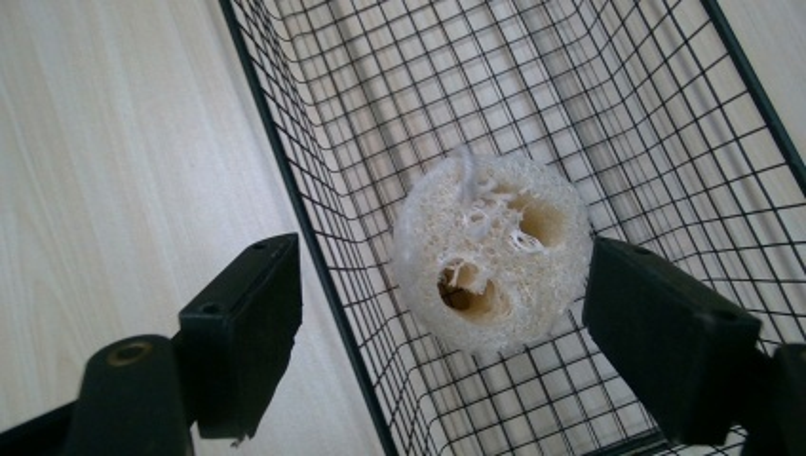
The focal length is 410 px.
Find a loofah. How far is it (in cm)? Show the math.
Pixel: (493, 246)
Endpoints: (423, 320), (559, 176)
Span in the image = √((559 - 423)² + (320 - 176)²) = 198 px
Actual span ≈ 5.9 cm
Distance from the camera = focal length · actual span / span in the image = 410 · 5.9 / 198 = 12.2 cm
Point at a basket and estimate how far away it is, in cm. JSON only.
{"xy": [609, 88], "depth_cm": 20.7}
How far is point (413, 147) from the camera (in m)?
0.211
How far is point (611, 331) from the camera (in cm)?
8.8
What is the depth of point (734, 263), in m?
0.193
